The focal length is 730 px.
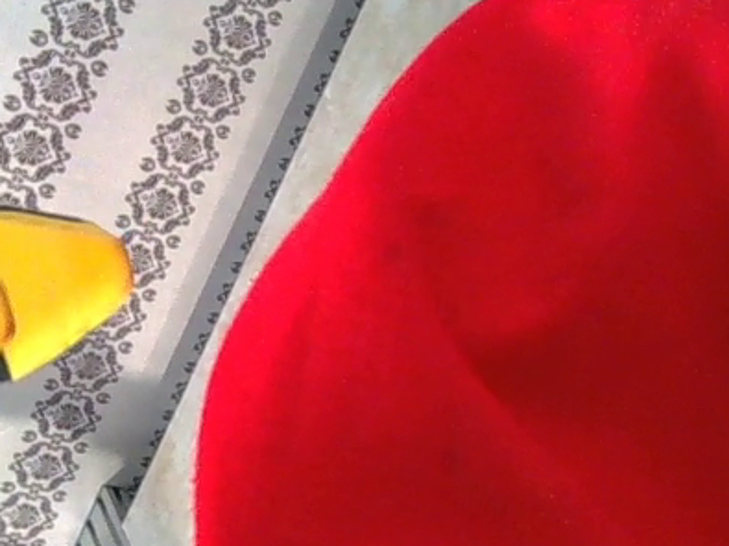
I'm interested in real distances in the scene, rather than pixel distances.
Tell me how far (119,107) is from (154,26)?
0.079 metres

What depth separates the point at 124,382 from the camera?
731 millimetres

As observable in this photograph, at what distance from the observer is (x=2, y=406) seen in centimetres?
66.7

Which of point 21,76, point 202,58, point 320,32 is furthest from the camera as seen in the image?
point 320,32

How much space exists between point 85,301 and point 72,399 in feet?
1.771

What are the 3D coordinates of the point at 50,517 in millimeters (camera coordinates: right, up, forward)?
(-333, -261, 727)

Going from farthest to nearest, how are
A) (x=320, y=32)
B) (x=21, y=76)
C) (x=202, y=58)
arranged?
(x=320, y=32)
(x=202, y=58)
(x=21, y=76)

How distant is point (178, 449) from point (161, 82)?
344 millimetres

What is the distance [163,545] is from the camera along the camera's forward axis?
62.4cm

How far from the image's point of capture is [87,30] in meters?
0.618

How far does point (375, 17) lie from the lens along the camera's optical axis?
0.650 m

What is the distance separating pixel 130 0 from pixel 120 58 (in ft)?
0.162

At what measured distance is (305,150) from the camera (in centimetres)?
66.3

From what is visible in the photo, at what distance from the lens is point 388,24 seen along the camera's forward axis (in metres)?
0.630

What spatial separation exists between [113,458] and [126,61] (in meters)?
0.408

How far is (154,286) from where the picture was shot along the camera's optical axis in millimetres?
720

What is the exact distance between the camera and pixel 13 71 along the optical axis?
1.947 ft

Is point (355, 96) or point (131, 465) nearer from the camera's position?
point (355, 96)

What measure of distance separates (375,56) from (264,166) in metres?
0.170

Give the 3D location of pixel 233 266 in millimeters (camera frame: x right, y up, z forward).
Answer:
(-131, 6, 714)

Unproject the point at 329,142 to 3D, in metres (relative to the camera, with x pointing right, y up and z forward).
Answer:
(-0.032, 0.112, 0.638)

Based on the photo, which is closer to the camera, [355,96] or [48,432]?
[355,96]

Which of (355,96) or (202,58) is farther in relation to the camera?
(202,58)
